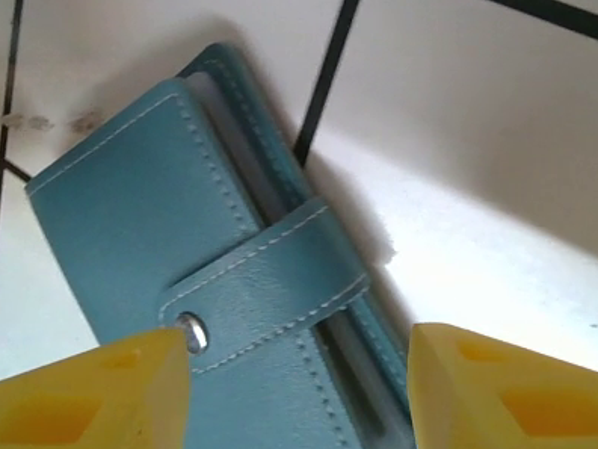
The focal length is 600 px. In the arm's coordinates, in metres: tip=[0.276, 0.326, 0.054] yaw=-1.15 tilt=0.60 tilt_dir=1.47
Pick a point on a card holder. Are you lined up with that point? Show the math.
Card holder: pixel (183, 216)
Going straight down, the gripper lands at: (396, 265)
Offset right in the picture ≈ -0.043 m
Offset up in the picture ≈ 0.009 m
Picture right, in the arm's axes = (cos(yaw), sin(yaw)) = (cos(-1.15), sin(-1.15)) = (0.408, -0.913)
Picture up, in the arm's axes = (-sin(yaw), cos(yaw)) = (0.913, 0.408)
Move = offset right × picture right + offset up × picture up = -0.043 × (0.408, -0.913) + 0.009 × (0.913, 0.408) = (-0.009, 0.043) m
Target = tip + move = (0.276, 0.326) + (-0.009, 0.043) = (0.267, 0.369) m
Distance to move = √((-0.009)² + 0.043²) = 0.044 m
Lined up (within 0.02 m)? 0.044 ≥ 0.02, so no
